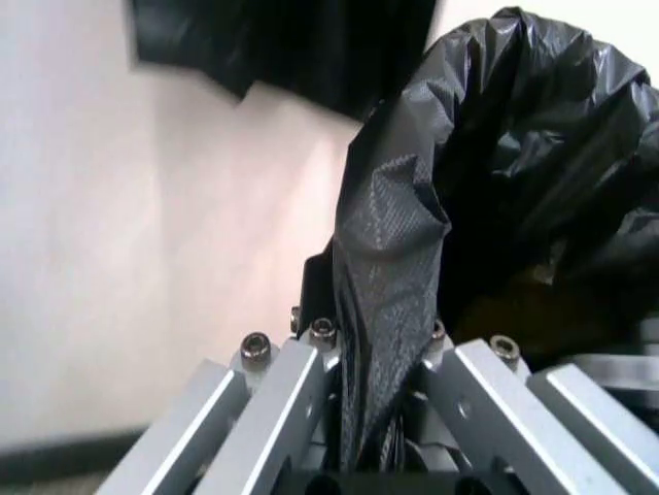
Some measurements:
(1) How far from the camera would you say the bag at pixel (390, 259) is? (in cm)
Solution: Around 9.9 centimetres.
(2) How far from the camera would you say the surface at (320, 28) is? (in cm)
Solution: Around 32.9 centimetres.
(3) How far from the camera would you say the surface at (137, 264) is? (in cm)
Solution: Around 36.7 centimetres.
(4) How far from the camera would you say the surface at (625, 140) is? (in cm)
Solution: Around 15.7 centimetres.
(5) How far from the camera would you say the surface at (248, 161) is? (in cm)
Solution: Around 36.8 centimetres.
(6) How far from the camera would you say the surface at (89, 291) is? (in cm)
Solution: Around 36.1 centimetres.
